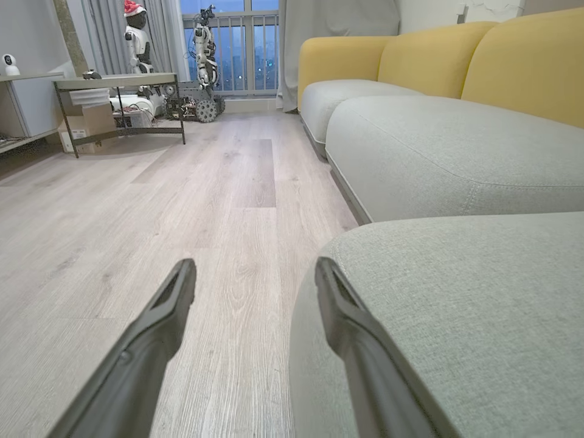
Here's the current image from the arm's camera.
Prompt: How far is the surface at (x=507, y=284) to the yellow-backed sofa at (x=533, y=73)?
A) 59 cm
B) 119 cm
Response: B

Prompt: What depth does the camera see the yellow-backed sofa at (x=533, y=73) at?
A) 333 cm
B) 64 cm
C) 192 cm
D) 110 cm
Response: D

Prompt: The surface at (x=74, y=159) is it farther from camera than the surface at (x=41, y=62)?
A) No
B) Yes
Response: A

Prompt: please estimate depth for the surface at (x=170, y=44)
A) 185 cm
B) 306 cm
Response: B

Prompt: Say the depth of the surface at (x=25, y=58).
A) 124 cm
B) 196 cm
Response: B

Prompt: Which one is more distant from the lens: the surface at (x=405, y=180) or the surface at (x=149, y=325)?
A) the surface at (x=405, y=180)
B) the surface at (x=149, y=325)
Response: A

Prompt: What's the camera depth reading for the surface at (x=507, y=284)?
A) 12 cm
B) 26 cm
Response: B

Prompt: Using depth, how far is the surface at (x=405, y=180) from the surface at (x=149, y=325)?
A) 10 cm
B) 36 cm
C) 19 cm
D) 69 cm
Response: D

